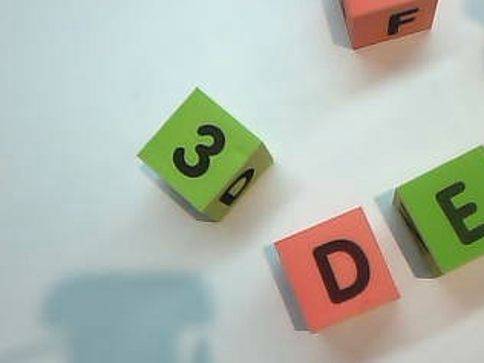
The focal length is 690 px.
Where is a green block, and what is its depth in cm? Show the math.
Location: (460, 209)
Edge pixels: (437, 167), (483, 255)
Apparent size = √((483 − 437)² + (255 − 167)²) = 99 px
Real size ≈ 5.0 cm
Depth = focal length × real size ÷ apparent size = 690 × 5.0 ÷ 99 = 34.8 cm
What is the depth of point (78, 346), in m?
0.41
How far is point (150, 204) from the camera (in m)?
0.42
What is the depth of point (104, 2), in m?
0.45
